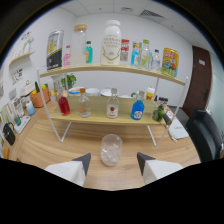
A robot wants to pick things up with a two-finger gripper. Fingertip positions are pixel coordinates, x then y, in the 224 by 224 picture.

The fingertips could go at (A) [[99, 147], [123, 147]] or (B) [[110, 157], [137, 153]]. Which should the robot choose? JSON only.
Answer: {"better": "A", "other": "slips"}

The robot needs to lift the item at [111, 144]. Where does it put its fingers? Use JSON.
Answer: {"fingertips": [[98, 145], [124, 148]]}

